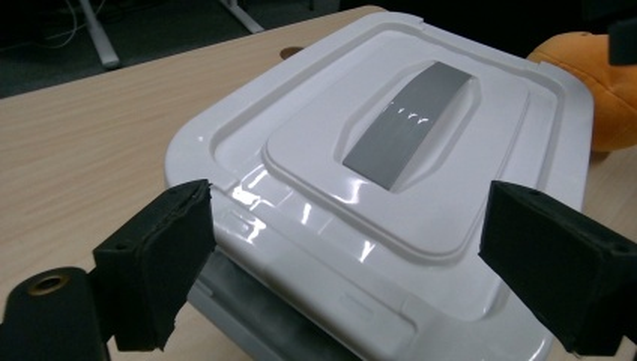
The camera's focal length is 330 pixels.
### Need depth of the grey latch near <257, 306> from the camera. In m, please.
0.150

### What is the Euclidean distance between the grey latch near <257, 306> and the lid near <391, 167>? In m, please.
0.090

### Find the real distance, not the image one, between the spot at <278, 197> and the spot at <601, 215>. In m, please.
0.351

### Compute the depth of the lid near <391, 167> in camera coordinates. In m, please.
0.155

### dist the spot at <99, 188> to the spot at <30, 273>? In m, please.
0.082

